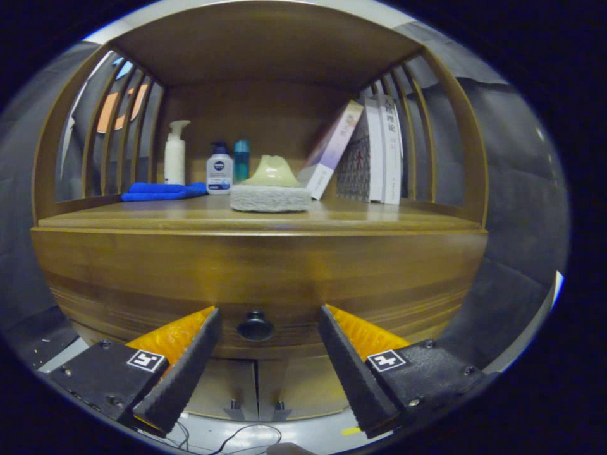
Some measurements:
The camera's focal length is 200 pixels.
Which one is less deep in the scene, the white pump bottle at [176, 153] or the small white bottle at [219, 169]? the white pump bottle
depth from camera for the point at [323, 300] 14.4 cm
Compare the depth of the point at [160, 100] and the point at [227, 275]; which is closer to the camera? the point at [227, 275]
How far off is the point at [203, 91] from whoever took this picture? 39.9 cm
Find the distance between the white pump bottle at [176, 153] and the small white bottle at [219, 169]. 12.6 cm
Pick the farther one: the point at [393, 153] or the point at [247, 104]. the point at [247, 104]
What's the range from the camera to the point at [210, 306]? 12.7 cm
